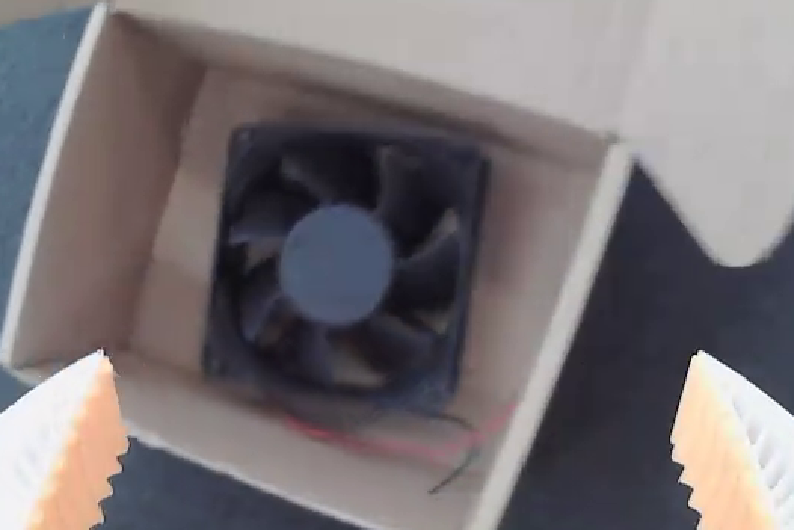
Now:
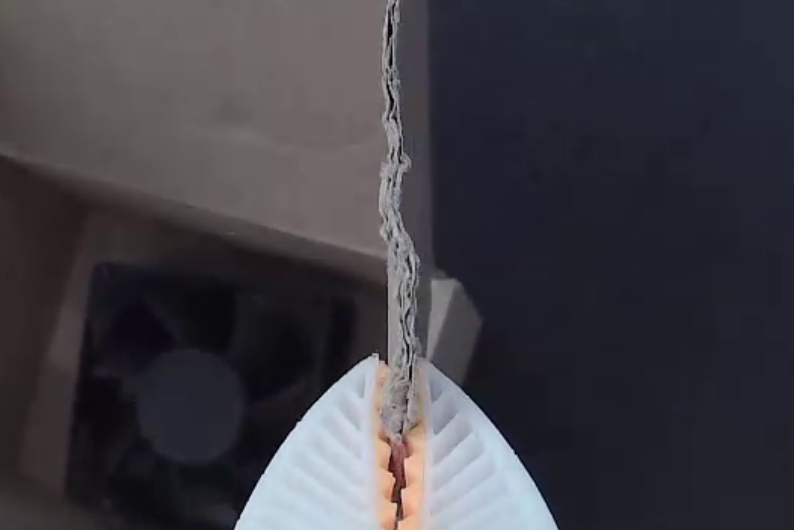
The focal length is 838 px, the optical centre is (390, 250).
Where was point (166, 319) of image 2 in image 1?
[309, 180]
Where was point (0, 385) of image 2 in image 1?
[122, 260]
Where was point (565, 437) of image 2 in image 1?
[683, 283]
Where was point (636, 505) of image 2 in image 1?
[744, 347]
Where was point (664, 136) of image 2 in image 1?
hidden
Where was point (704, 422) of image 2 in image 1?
out of view
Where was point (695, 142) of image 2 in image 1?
hidden
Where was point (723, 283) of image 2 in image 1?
out of view
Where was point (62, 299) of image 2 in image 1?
[179, 170]
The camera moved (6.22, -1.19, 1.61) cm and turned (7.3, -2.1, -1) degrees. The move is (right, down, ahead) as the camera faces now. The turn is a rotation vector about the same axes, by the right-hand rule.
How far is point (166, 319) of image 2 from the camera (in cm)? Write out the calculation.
In image 1: (309, 180)
Lens distortion: too large to triangulate
Estimated depth ≈ 29.1 cm
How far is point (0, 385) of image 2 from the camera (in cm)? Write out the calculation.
In image 1: (122, 260)
Lens distortion: too large to triangulate
Estimated depth ≈ 29.4 cm
